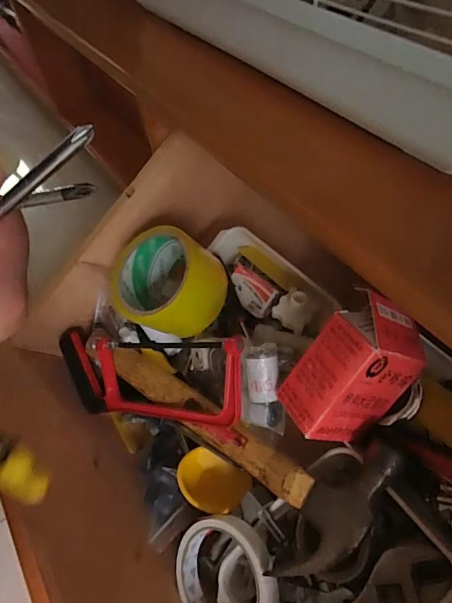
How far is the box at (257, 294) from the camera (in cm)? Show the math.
Edge pixels: (231, 274), (272, 307)
Real size ≈ 5.4 cm
Size in pixels = √((272 - 231)² + (307 - 274)²) = 53 px
Focal length ≈ 420 px
Depth = focal length · real size / size in pixels = 420 · 5.4 / 53 = 42.8 cm
